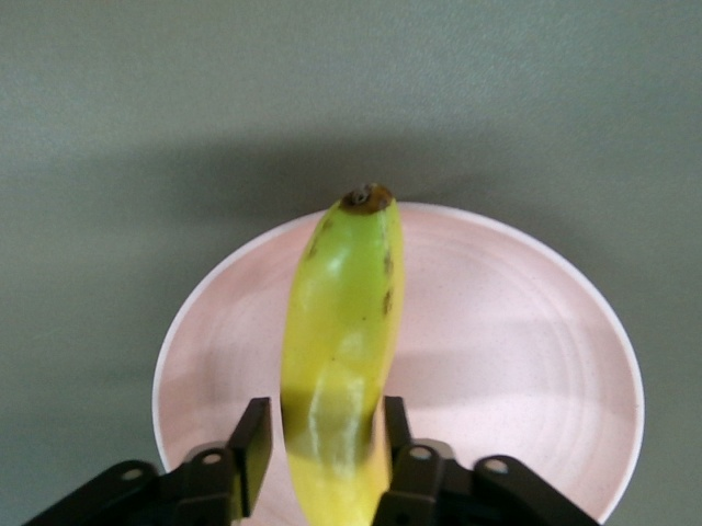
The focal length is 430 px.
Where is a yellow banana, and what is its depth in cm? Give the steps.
Pixel: (342, 323)
Endpoints: (284, 350), (392, 358)
Size in pixels = sqrt((392 - 284)**2 + (358 - 350)**2) = 108 px
Actual size ~ 3.7 cm
Distance from the camera = focal length * actual size / size in pixels = 430 * 3.7 / 108 = 14.7 cm
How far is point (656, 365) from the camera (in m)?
0.19
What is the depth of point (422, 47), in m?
0.15
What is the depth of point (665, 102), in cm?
15.3
